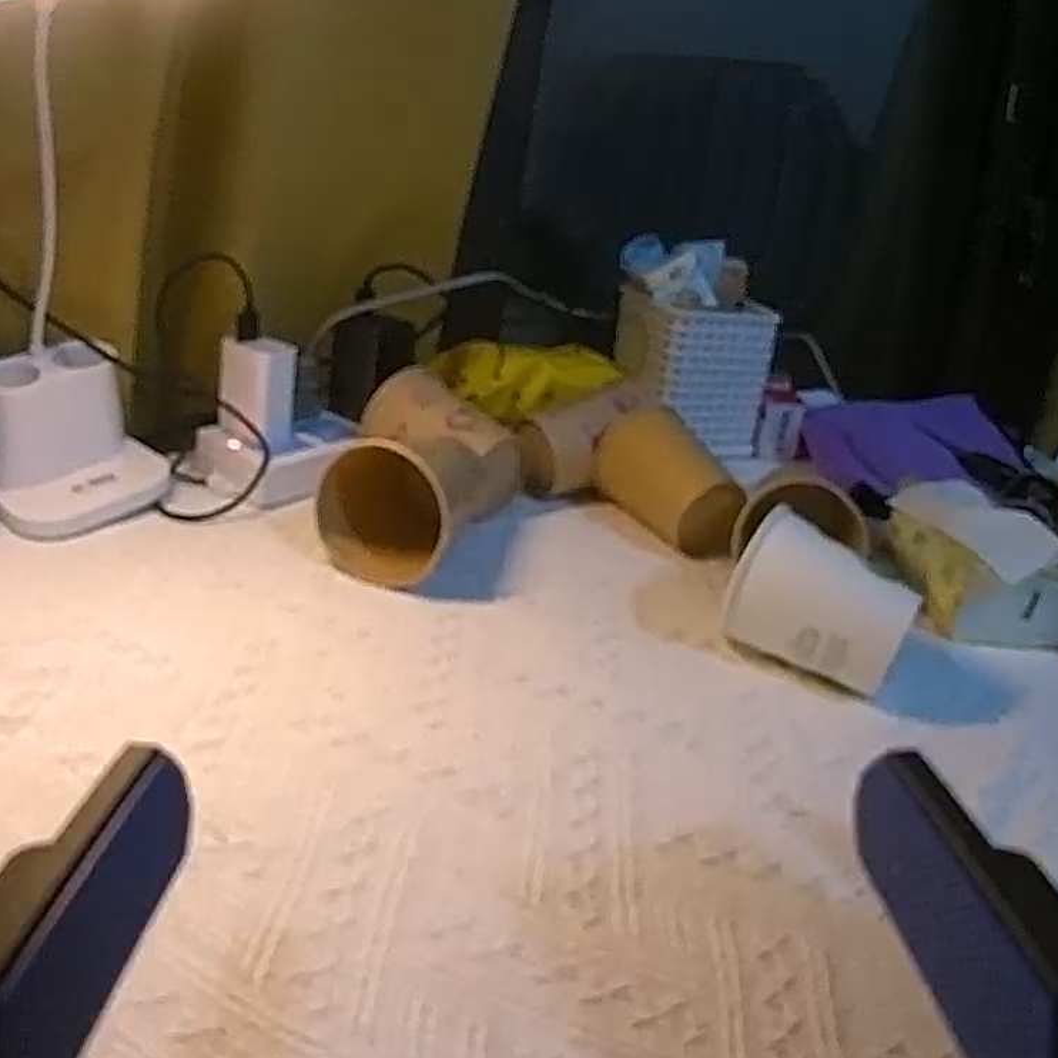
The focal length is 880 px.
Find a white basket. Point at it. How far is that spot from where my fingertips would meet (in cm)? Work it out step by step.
Where the fingertips would meet: at (514, 752), depth ≈ 13.1 cm
White basket: at (707, 362), depth ≈ 63.2 cm
Forward = object depth − fingertip depth = 63.2 − 13.1 = 50.1 cm
Right of the fingertips ≈ 14.2 cm
Down from the fingertips ≈ -15.5 cm
Total distance = √(forward² + right² + down²) = √(50.1² + 14.2² + (-15.5)²) = 54.3 cm
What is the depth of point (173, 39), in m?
0.40
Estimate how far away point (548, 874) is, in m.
0.28
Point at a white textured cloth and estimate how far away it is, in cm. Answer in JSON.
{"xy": [518, 1020], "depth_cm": 22.0}
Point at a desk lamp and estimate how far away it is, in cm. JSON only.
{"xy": [50, 421], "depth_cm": 43.8}
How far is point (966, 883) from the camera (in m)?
0.08
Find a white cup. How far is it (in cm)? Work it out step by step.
Pixel: (810, 608)
Opposite edges: (787, 663), (849, 549)
Span in pixels = √((849 − 787)² + (663 − 549)²) = 130 px
Actual span ≈ 6.1 cm
Distance from the camera = focal length × actual span / span in pixels = 880 × 6.1 / 130 = 41.3 cm
